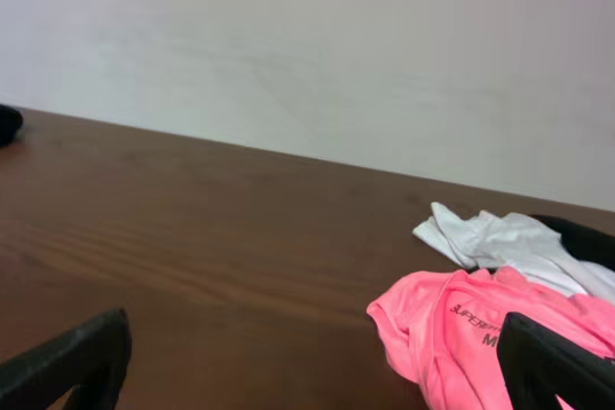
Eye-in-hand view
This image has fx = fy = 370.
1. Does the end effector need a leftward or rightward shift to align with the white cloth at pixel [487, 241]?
It's right for the white cloth at pixel [487, 241].
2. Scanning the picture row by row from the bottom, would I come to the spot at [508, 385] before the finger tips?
Yes.
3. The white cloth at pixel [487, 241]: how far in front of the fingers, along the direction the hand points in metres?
0.299 m along the approach axis.
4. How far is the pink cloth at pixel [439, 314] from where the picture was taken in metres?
Somewhere near 0.288 m.
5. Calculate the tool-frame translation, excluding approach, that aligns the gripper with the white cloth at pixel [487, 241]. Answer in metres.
Move the gripper 0.196 m to the right and 0.143 m down.
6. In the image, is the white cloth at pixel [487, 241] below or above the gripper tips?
In the image, the white cloth at pixel [487, 241] is above the gripper tips.
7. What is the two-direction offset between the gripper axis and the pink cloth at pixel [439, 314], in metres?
In the end effector's frame, pointing the fingers straight at the pink cloth at pixel [439, 314] calls for a shift of 0.095 m to the right and 0.126 m down.
